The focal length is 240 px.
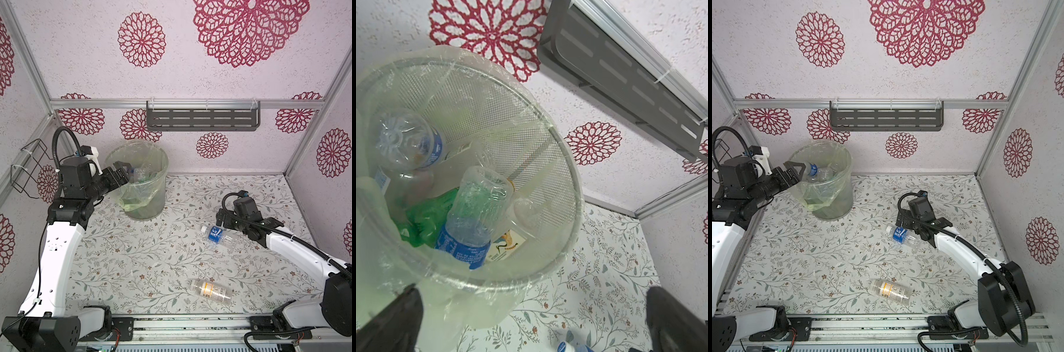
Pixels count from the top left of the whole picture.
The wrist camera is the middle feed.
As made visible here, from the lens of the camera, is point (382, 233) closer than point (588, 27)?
Yes

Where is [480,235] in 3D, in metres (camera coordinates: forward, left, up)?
(0.279, 0.059, -0.064)

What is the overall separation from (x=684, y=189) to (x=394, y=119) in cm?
88.9

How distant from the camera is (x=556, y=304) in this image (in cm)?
53.1

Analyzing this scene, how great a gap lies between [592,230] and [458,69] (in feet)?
1.88

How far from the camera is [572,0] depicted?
1.073ft

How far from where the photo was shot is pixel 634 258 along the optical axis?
755 mm

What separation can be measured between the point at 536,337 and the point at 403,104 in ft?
1.47

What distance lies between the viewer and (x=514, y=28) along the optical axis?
0.40 metres

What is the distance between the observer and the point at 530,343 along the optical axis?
46.2 cm

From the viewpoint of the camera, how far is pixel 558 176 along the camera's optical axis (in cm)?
32.3

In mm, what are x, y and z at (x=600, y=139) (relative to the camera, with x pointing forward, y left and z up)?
(625, -181, 93)

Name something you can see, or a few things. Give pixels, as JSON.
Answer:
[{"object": "fine-mesh bin", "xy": [512, 109]}]

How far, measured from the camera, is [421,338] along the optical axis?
18.8 cm

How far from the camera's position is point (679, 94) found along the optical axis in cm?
46.9

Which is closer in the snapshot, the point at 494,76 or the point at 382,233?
the point at 382,233

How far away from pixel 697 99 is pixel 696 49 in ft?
0.33
